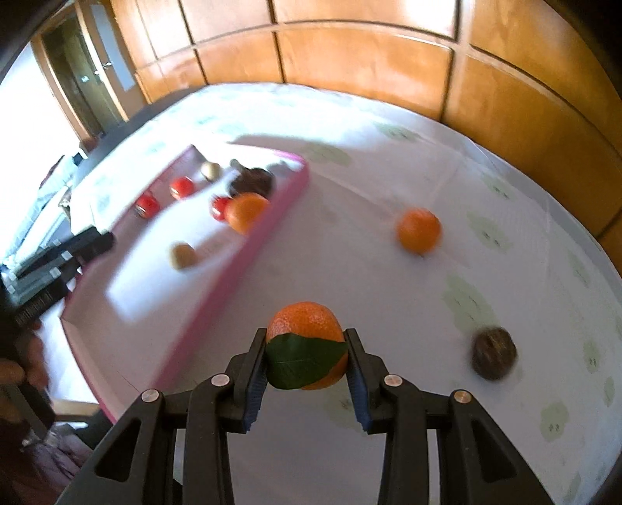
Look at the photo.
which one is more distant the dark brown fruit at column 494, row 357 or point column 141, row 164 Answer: point column 141, row 164
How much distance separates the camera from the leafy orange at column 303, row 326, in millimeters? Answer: 98 mm
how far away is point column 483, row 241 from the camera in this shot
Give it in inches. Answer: 7.7 in
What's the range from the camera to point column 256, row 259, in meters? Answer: 0.205 m
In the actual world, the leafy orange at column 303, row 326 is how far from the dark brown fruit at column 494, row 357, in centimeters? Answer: 15.1 cm
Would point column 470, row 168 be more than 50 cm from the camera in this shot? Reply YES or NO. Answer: NO
